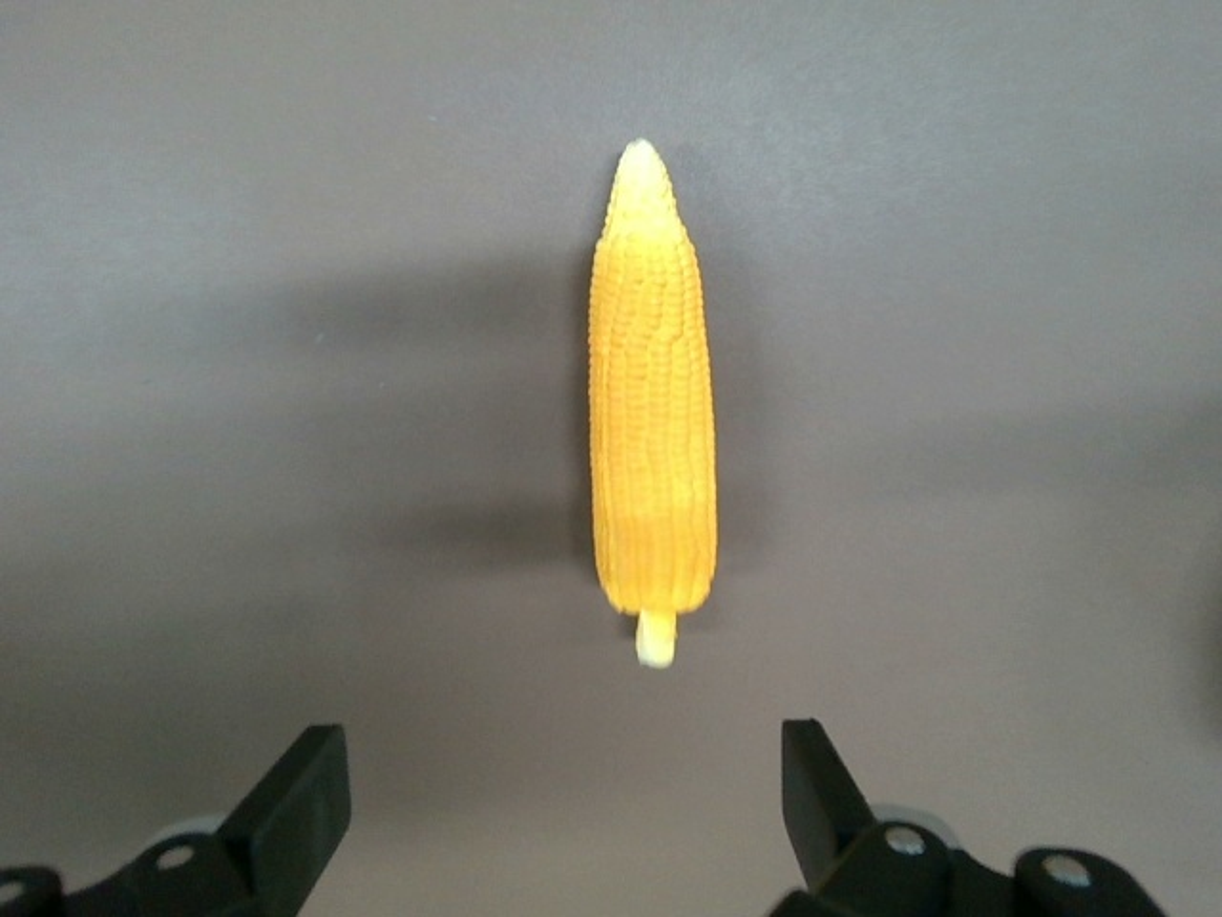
<question>Tell me the width of the corn in the real world. I need it in metres.</question>
<answer>Maybe 0.047 m.</answer>
<question>Please report the distance between the lens and the corn. I need it in metres.</question>
<answer>About 0.269 m.</answer>
